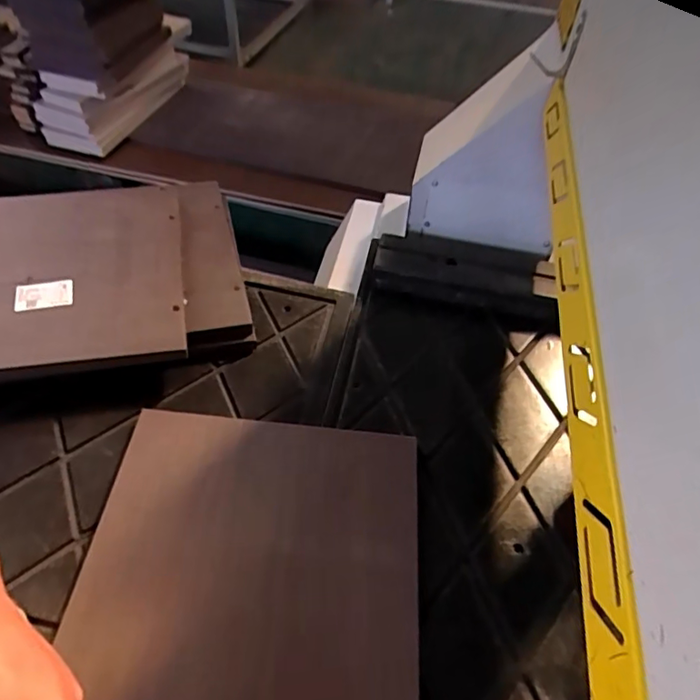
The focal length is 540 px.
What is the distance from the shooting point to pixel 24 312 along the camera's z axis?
60.6 centimetres

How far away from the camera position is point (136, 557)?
19.16 inches

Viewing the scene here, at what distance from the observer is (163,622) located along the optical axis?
45.4 cm

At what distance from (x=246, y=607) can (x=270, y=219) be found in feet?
5.329

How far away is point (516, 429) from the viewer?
24.45 inches

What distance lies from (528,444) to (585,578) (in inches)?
12.98

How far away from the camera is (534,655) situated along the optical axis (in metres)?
0.481

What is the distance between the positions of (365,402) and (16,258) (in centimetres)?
46.4

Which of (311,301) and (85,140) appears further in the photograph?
(85,140)

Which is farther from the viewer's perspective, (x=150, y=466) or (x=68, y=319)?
(x=68, y=319)

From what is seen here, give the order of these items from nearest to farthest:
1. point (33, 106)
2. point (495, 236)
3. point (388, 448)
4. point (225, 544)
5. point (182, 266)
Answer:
point (225, 544)
point (388, 448)
point (182, 266)
point (495, 236)
point (33, 106)

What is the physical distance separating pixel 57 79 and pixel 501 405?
1727 millimetres

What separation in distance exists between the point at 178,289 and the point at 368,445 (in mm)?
303

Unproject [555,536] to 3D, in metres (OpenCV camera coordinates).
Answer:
(0.209, 0.190, 0.547)

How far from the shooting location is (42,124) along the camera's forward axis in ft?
5.707

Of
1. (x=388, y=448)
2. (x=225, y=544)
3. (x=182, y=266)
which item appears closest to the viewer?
(x=225, y=544)

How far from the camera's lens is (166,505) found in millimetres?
518

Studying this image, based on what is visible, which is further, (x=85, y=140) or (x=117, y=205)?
(x=85, y=140)

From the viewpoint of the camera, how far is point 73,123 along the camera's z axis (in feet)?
5.547

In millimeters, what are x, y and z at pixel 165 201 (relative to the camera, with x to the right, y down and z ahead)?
(-255, -206, 746)

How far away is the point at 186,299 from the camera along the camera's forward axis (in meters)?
0.671

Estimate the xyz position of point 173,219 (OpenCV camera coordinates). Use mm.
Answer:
(-239, -176, 728)

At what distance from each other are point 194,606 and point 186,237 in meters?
0.452
